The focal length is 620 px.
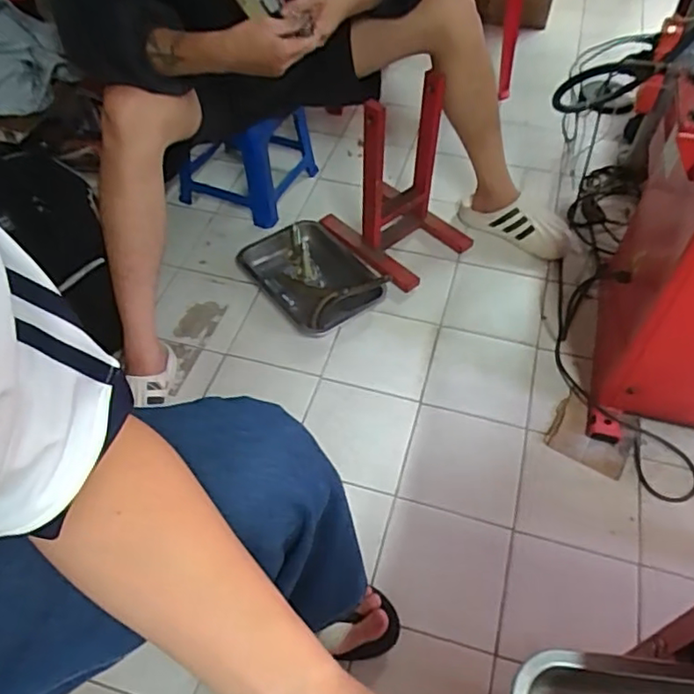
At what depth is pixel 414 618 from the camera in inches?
36.49

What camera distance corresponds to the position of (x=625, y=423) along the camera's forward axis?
1102 millimetres

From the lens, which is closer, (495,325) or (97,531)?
(97,531)

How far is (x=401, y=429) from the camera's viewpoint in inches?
43.73

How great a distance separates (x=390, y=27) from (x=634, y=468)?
2.795 ft

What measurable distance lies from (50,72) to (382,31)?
1.723 feet

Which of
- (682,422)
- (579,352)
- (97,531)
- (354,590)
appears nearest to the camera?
(97,531)

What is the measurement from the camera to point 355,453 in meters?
1.082

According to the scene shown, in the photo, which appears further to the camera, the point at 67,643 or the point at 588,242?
the point at 588,242

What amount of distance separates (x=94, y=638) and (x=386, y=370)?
0.781 metres

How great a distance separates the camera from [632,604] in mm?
923

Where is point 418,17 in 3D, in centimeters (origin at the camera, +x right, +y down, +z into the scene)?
(11.7, -53.8, 100.9)

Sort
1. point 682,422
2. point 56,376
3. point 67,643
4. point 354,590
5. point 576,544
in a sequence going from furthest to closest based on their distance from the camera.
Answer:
point 682,422
point 576,544
point 354,590
point 67,643
point 56,376

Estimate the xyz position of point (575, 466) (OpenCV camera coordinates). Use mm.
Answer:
(396, 206, 1069)

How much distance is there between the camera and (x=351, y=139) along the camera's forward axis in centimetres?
149.4

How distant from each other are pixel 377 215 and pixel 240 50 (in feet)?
1.781

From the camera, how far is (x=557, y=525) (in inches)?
39.65

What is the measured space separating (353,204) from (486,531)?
2.612ft

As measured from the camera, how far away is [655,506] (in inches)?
40.53

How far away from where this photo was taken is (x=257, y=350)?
46.52 inches

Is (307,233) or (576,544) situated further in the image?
(307,233)

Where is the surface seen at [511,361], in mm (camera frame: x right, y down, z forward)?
(317, 28, 1191)

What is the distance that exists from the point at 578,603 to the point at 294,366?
61.7 centimetres
